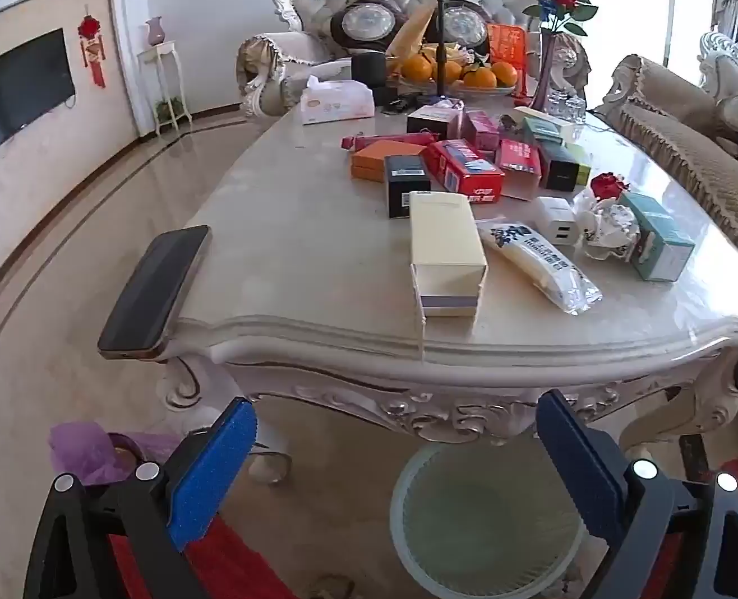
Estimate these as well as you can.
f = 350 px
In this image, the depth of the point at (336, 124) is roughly 568 millimetres.
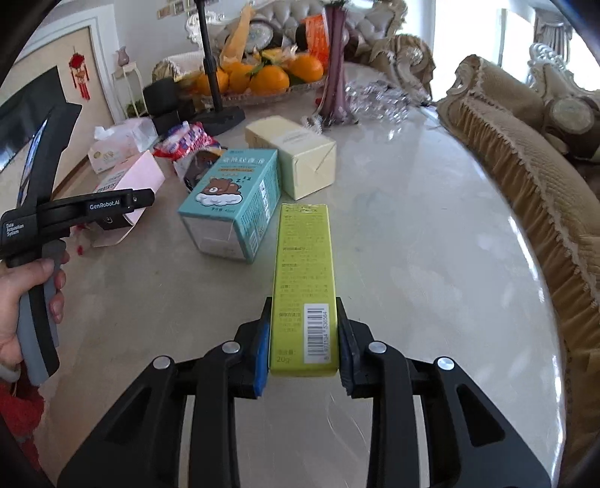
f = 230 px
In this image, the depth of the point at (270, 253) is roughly 168 millimetres.
